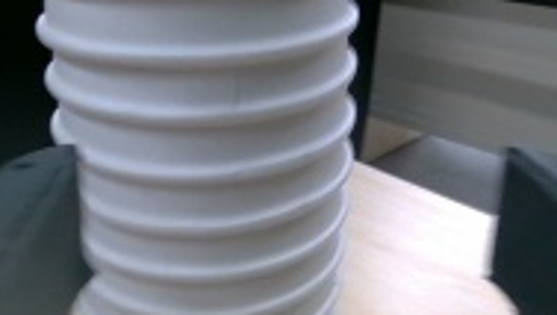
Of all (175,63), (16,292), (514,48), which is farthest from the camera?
(514,48)

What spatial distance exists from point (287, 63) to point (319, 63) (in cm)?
1.1

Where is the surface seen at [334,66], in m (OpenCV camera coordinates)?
(0.014, -0.024, 0.169)

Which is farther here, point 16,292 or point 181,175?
point 181,175

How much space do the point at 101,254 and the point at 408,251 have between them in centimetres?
38.8

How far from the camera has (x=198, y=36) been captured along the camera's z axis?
0.146m

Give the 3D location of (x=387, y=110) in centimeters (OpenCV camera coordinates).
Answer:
(31.3, -13.8, 189.1)

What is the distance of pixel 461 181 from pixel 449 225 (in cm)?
124.3

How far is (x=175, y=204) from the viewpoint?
161mm

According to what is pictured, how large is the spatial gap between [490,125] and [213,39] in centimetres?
161.8

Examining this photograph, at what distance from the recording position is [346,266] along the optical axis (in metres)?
0.506

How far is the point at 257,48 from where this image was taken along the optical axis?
0.149 m

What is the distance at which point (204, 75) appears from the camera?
149mm

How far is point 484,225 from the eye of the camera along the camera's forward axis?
1.847ft

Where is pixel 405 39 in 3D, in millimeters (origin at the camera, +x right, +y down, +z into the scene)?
(343, -323, 1775)

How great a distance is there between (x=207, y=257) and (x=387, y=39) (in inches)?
67.71

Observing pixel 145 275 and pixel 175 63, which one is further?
pixel 145 275

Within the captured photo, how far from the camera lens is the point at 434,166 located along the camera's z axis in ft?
6.006

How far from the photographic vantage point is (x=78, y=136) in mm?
163

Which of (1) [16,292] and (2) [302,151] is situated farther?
(2) [302,151]

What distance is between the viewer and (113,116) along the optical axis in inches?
6.02

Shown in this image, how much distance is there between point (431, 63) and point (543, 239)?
1.703 metres

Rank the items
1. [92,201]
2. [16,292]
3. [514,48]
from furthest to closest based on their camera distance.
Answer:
[514,48] > [92,201] > [16,292]
